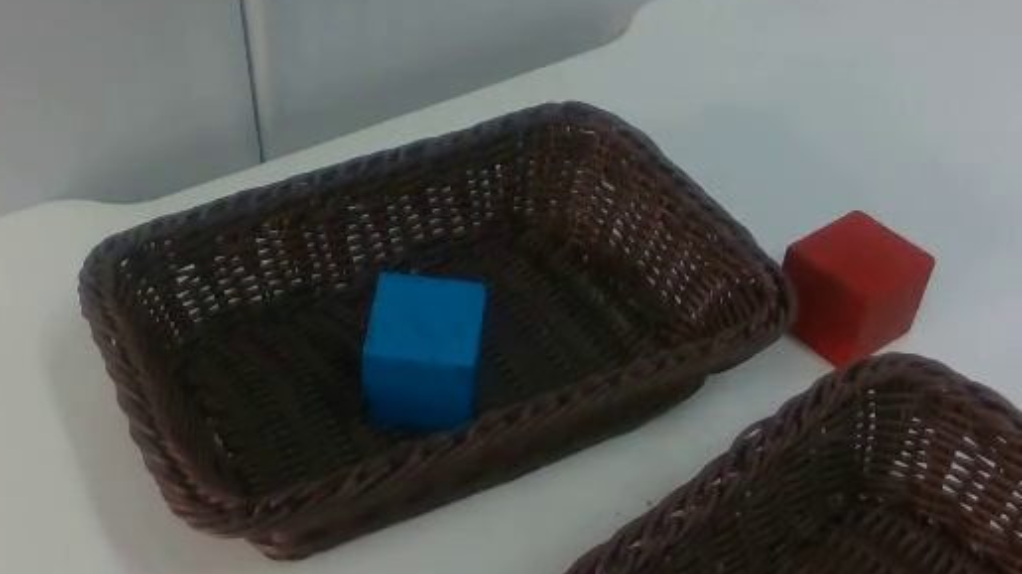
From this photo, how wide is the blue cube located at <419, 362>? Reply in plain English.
Something like 1.9 in.
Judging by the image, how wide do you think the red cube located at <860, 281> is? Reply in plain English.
That'd be about 3.0 in.
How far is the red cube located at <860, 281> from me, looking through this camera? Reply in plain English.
The red cube located at <860, 281> sits about 22.6 in away.
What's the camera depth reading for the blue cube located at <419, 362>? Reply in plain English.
Approximately 20.4 in.
